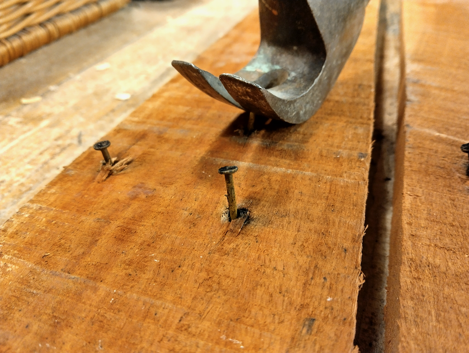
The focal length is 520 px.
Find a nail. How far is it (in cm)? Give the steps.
Location: (230, 189)
Edge pixels: (227, 166), (234, 219)
Apparent span = √((234 − 227)² + (219 − 166)²) = 53 px
Actual span ≈ 1.9 cm
Depth = focal length × actual span ÷ apparent span = 520 × 1.9 ÷ 53 = 18.6 cm
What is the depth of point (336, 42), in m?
0.243
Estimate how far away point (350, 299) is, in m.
0.165
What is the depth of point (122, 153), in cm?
23.5
